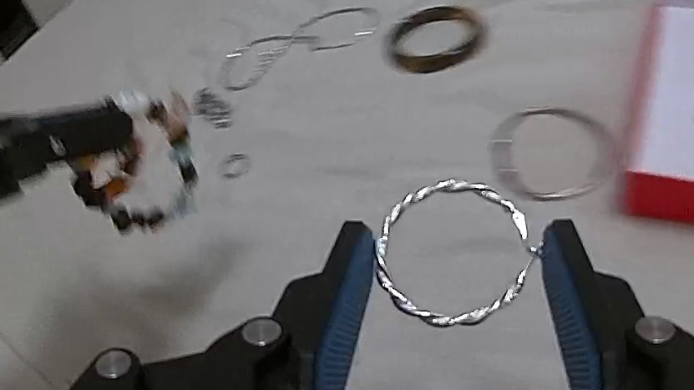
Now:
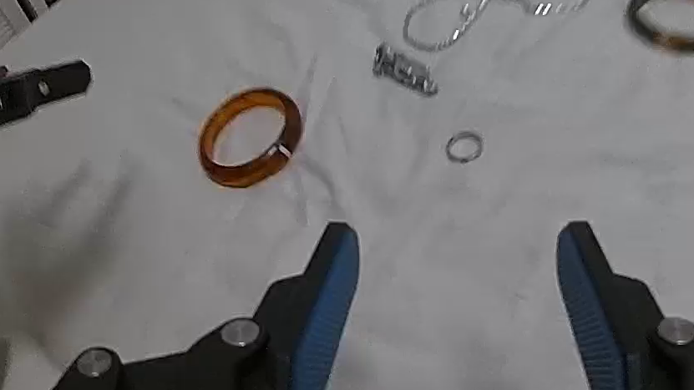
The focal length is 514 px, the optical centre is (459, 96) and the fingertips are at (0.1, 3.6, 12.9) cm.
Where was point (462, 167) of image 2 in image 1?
[230, 182]
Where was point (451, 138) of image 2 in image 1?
[227, 159]
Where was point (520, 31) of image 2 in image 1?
[304, 67]
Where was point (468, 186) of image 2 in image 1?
[231, 198]
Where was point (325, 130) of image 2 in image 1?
[156, 159]
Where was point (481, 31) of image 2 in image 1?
[275, 70]
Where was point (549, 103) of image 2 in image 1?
[303, 128]
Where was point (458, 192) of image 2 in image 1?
[223, 203]
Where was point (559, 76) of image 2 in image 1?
[317, 104]
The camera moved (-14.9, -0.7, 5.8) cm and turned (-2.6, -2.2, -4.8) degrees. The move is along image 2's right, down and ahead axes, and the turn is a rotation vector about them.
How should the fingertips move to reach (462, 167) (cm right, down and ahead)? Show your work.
Match in image 1: (230, 182)
Lens distortion: too large to triangulate
Depth ≈ 27.2 cm
Right of the camera = (x - centre x) × depth / focal length = (462 - 459) × 27.2 / 514 = 0.2 cm
Down from the camera = (y - centre y) × depth / focal length = (167 - 96) × 27.2 / 514 = 3.8 cm
From the fingertips = (right, down, depth) - fingertips = (0.2, 3.8, 27.2) - (0.1, 3.6, 12.9) = (0.1, 0.2, 14.3) cm
Between the fingers? no
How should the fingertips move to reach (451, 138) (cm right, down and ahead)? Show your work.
Match in image 1: (227, 159)
Lens distortion: too large to triangulate
Depth ≈ 28.8 cm
Right of the camera = (x - centre x) × depth / focal length = (451 - 459) × 28.8 / 514 = -0.4 cm
Down from the camera = (y - centre y) × depth / focal length = (138 - 96) × 28.8 / 514 = 2.4 cm
From the fingertips = (right, down, depth) - fingertips = (-0.4, 2.4, 28.8) - (0.1, 3.6, 12.9) = (-0.5, -1.2, 15.9) cm
Between the fingers? no
